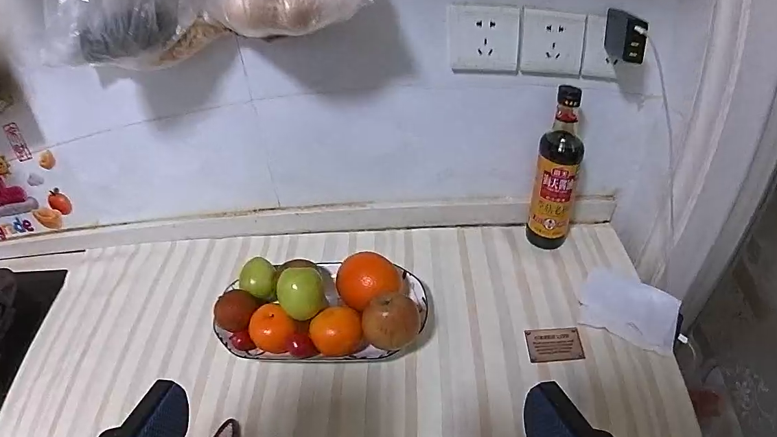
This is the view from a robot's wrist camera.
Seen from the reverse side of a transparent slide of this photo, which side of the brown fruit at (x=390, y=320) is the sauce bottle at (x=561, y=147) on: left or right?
Left
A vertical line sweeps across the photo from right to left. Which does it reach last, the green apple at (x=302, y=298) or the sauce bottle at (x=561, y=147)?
The green apple
